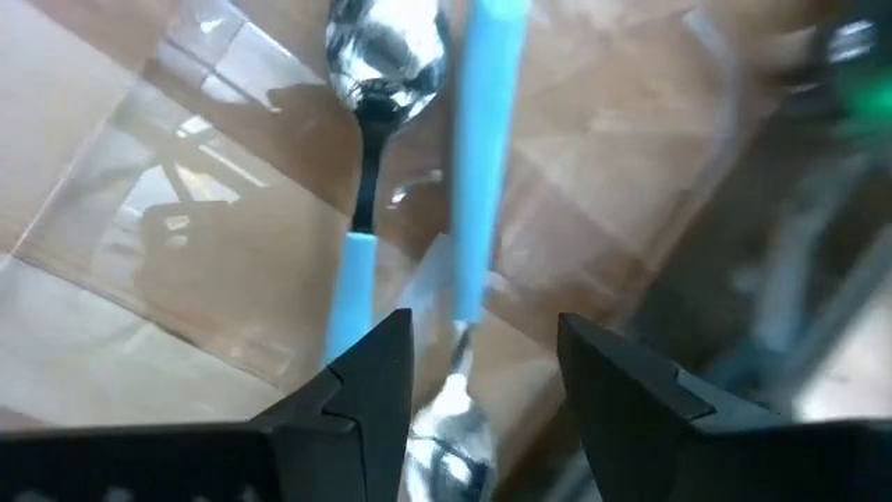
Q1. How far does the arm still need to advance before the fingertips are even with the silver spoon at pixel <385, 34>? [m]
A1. Approximately 0.020 m.

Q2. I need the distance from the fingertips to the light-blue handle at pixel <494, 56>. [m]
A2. Approximately 0.066 m.

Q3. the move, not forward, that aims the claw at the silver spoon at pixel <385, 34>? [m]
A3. 0.027 m to the left / 0.066 m up.

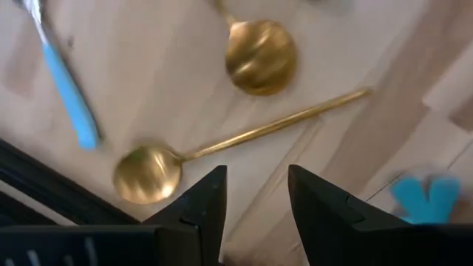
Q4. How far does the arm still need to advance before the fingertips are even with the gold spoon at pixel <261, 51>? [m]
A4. Approximately 0.074 m.

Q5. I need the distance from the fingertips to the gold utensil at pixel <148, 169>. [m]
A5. Approximately 0.116 m.

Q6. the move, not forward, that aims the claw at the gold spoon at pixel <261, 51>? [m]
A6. 0.006 m to the right / 0.053 m up.

